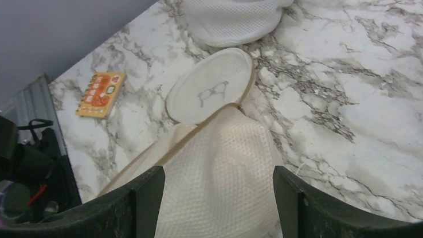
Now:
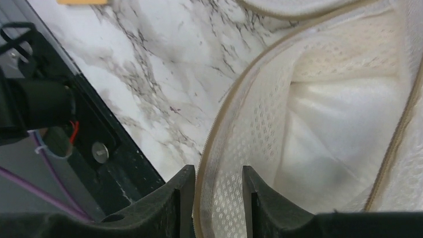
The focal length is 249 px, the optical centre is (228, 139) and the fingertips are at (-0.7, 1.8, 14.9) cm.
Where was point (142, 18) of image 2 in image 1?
[121, 126]
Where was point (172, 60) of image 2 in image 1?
[130, 150]
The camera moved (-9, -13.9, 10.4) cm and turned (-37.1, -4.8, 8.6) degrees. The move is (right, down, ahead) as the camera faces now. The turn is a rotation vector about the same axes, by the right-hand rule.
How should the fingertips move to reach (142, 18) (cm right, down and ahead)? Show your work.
In image 1: (121, 126)
Lens distortion: small
Without the rotation = (121, 126) rotated by (37.1, 4.8, -8.6) degrees = (106, -43)
Parallax in y = -43 − 18 = -61 px
Pixels from centre = -43 − 139 = -182 px
Depth = (focal length × move down − pixels from centre × move ahead) / parallax = (249 × (-13.9) − (-182) × 10.4) / (-61) = (-3461.1 − (-1892.8)) / (-61) = -1568.3 / (-61) = 25.7 cm
Right of the camera ≈ -9.0 cm
Down from the camera ≈ -12.6 cm
From the fingertips = (right, down, depth) − fingertips = (-9.0, -12.6, 25.7) − (-0.7, 1.8, 14.9) = (-8.3, -14.4, 10.8) cm
Would the fingertips close on that exact spot? no
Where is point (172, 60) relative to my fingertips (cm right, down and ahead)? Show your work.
In image 1: (130, 150)
Lens distortion: small
Without the rotation = (130, 150) rotated by (37.1, 4.8, -8.6) degrees = (128, -12)
Parallax in y = -12 − 60 = -72 px
Pixels from centre = -12 − 139 = -151 px
Depth = (focal length × move down − pixels from centre × move ahead) / parallax = (249 × (-13.9) − (-151) × 10.4) / (-72) = (-3461.1 − (-1570.4)) / (-72) = -1890.7 / (-72) = 26.3 cm
Right of the camera = (x − centre x) × depth / focal length = (172 − 228) × 26.3 / 249 = -5.9 cm
Down from the camera = (y − centre y) × depth / focal length = (60 − 139) × 26.3 / 249 = -8.3 cm
From the fingertips = (right, down, depth) − fingertips = (-5.9, -8.3, 26.3) − (-0.7, 1.8, 14.9) = (-5.2, -10.1, 11.4) cm
Would the fingertips close on that exact spot? no
